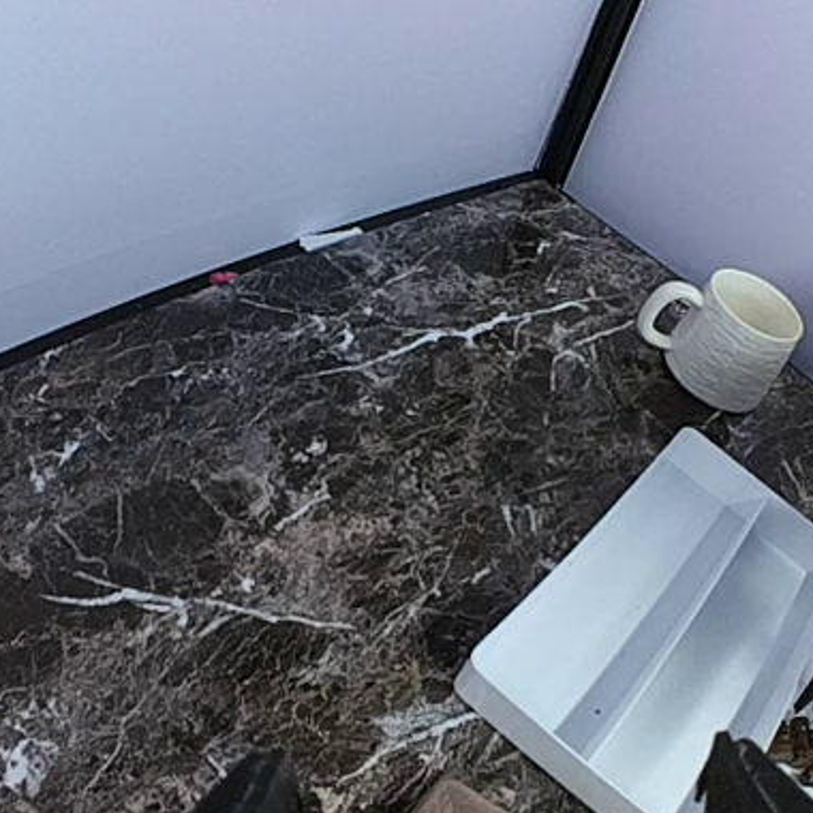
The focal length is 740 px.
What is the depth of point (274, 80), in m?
0.490
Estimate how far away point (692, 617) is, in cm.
42.9
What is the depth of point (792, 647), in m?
0.442
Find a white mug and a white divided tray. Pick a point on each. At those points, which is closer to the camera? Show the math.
White mug: pixel (728, 349), depth: about 57.1 cm
White divided tray: pixel (677, 630), depth: about 42.7 cm
Depths: 42.7 < 57.1
Answer: white divided tray
